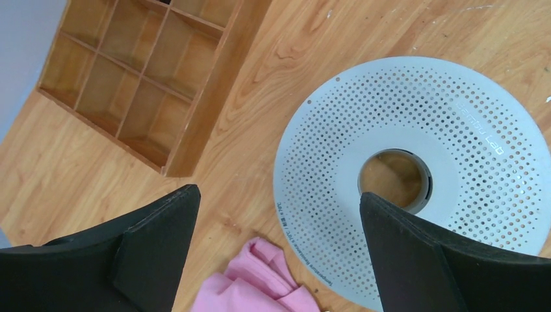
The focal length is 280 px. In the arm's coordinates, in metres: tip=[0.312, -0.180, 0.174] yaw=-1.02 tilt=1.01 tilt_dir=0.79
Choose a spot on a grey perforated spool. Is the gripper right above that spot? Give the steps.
Grey perforated spool: pixel (455, 117)
Where the gripper would land: (319, 190)
Offset right in the image: about 0.102 m
Offset up in the image: about 0.055 m
Image right, in the arm's axes = (cos(yaw), sin(yaw)) = (cos(-1.02), sin(-1.02)) = (0.523, -0.852)
Image up, in the arm's axes = (-sin(yaw), cos(yaw)) = (0.852, 0.523)
Move = offset right * image right + offset up * image up = 0.102 * (0.523, -0.852) + 0.055 * (0.852, 0.523) = (0.100, -0.058) m
Goal = tip + move = (0.312, -0.180) + (0.100, -0.058) = (0.412, -0.238) m
Length of the move = sqrt(0.100^2 + (-0.058)^2) = 0.116 m
Lined up (within 0.02 m)? 0.116 >= 0.02, so no
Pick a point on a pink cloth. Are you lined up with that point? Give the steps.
Pink cloth: pixel (260, 286)
Where the gripper would land: (319, 190)
Offset right in the image: about -0.079 m
Offset up in the image: about -0.108 m
Image right, in the arm's axes = (cos(yaw), sin(yaw)) = (cos(-1.02), sin(-1.02)) = (0.523, -0.852)
Image up, in the arm's axes = (-sin(yaw), cos(yaw)) = (0.852, 0.523)
Move = offset right * image right + offset up * image up = -0.079 * (0.523, -0.852) + (-0.108) * (0.852, 0.523) = (-0.133, 0.011) m
Goal = tip + move = (0.312, -0.180) + (-0.133, 0.011) = (0.179, -0.169) m
Length of the move = sqrt((-0.133)^2 + 0.011^2) = 0.133 m
Lined up (within 0.02 m)? 0.133 >= 0.02, so no
